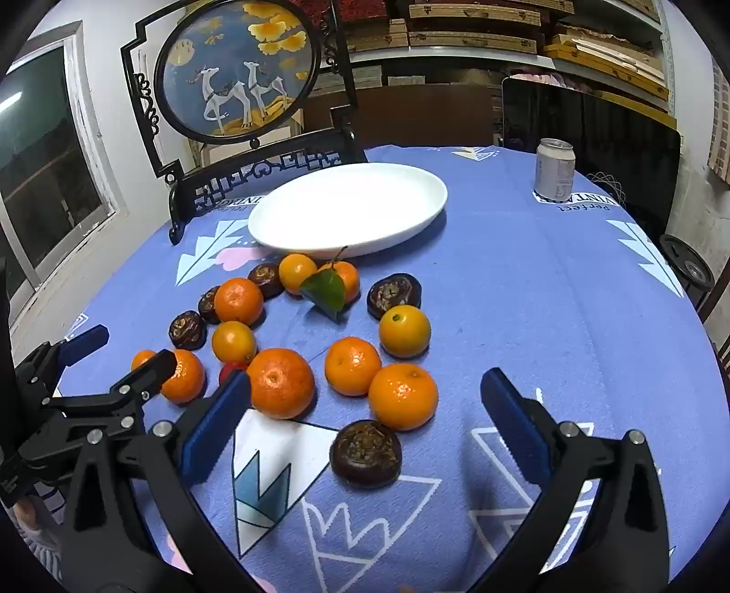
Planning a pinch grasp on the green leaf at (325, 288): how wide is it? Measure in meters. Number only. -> 0.035
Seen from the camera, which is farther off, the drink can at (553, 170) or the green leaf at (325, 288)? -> drink can
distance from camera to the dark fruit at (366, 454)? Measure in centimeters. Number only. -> 12.9
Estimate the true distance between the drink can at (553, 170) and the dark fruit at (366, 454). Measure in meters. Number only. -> 0.418
